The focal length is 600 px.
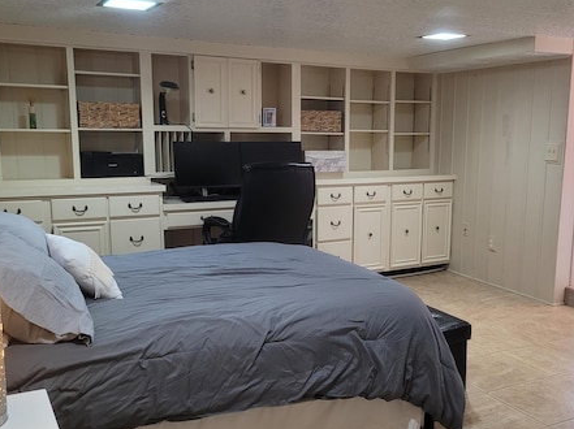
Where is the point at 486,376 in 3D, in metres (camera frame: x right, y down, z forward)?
(1.13, 0.92, 3.31)

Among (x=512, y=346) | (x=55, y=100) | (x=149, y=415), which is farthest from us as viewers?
(x=55, y=100)

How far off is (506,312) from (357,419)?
2.48 metres

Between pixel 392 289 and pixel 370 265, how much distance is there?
9.26ft

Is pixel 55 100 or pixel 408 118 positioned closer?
pixel 55 100

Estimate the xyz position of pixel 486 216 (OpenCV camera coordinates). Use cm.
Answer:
(182, 2, 538)

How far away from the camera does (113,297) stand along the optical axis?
100 inches

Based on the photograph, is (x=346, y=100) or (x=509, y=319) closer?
(x=509, y=319)

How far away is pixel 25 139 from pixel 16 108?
0.76ft

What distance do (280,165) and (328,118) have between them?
68.2 inches

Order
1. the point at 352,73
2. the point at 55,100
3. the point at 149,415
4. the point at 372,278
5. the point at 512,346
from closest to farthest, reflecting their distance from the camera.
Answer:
the point at 149,415, the point at 372,278, the point at 512,346, the point at 55,100, the point at 352,73

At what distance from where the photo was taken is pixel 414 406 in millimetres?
2548

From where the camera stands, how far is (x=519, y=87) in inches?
195

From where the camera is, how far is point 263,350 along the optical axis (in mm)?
2204

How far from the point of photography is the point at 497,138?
17.1 ft

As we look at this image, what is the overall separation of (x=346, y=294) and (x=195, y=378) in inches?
29.9

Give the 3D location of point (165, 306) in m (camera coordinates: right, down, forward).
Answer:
(-0.47, 0.36, 2.38)

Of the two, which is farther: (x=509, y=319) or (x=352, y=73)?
(x=352, y=73)

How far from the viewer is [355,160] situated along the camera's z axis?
19.7 ft

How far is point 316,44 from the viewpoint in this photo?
4.82 meters

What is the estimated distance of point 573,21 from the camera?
141 inches

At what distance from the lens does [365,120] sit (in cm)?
602

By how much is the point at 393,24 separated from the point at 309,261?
1699mm
